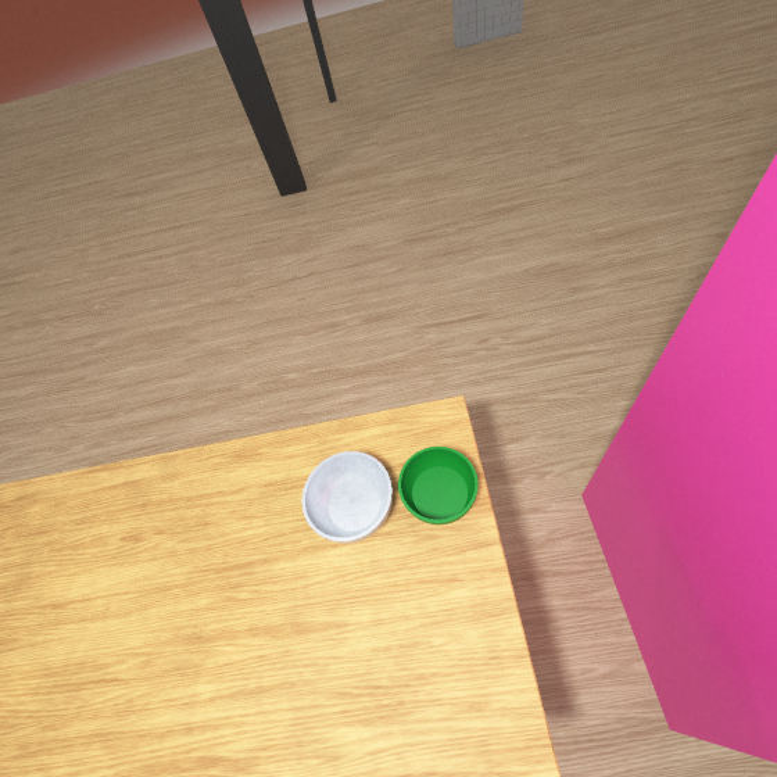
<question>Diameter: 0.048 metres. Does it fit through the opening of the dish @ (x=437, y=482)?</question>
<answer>yes</answer>
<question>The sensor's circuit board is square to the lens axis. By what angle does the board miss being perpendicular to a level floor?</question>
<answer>roughly 56 deg</answer>
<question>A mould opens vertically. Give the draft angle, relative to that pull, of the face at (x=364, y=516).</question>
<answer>roughly 89 deg</answer>
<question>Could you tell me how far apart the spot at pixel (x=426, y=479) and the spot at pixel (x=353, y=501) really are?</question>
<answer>roughly 0.111 metres</answer>
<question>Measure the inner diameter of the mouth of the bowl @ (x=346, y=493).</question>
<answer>roughly 0.117 metres</answer>
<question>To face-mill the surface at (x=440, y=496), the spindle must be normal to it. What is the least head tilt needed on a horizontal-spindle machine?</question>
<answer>roughly 90 deg</answer>
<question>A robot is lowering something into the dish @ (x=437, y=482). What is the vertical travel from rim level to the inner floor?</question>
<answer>roughly 0.038 metres</answer>
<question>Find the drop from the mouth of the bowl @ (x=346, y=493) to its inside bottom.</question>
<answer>roughly 0.045 metres</answer>
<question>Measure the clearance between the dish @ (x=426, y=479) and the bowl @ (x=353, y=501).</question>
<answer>roughly 0.008 metres</answer>
